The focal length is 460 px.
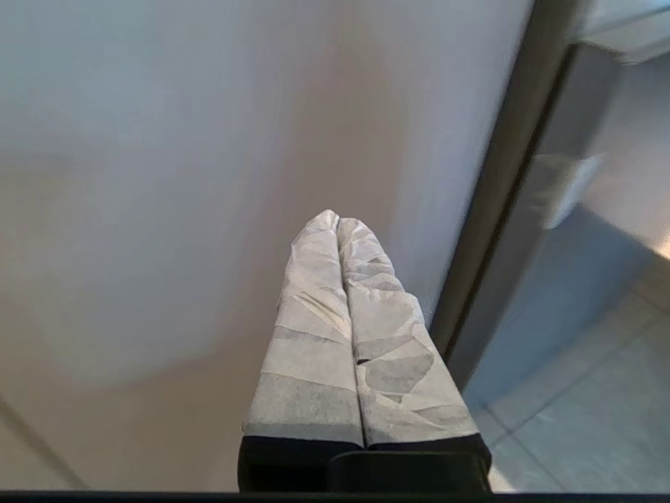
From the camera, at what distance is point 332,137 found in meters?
0.378

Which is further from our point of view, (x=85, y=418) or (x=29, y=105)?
(x=85, y=418)

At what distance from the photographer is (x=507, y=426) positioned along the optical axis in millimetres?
1035

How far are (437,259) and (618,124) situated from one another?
264 mm

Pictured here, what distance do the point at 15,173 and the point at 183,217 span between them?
11.5 cm

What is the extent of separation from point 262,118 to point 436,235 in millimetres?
346

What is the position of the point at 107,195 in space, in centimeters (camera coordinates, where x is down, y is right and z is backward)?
(-3.7, -14.9, -28.6)

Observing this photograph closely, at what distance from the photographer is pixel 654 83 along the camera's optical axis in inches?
18.63

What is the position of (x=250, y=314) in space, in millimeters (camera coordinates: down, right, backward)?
(65, -88, -464)

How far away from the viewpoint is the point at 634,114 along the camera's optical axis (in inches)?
19.43

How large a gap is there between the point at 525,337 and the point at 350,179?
0.582 m

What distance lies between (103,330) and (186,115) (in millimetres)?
192

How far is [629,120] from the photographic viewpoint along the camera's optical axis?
1.622 feet

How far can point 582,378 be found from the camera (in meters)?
1.126

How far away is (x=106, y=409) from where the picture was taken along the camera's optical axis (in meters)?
0.423

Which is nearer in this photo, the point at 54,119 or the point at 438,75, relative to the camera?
the point at 54,119

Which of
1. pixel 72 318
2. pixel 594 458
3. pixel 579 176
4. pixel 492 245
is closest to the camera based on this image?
pixel 72 318

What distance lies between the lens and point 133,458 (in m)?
0.511

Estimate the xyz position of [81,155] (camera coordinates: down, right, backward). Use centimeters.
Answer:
(-5.8, -15.2, -26.0)

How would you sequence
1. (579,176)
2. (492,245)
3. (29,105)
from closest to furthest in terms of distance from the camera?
(29,105), (579,176), (492,245)

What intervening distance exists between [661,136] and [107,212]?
63.3cm

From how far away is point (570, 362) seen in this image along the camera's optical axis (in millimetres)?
1156

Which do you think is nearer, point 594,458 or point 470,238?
point 470,238
